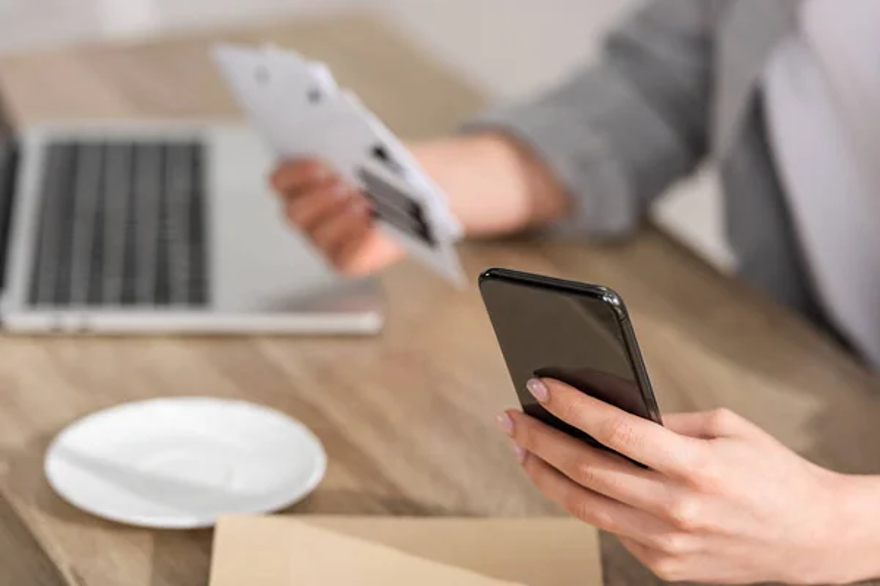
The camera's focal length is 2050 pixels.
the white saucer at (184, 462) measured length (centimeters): 14.8
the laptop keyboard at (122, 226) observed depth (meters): 1.291
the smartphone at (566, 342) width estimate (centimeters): 6.6
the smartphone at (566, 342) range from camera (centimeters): 94.1
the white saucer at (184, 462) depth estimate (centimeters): 109.1
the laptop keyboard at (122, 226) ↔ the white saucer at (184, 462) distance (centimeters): 24.8
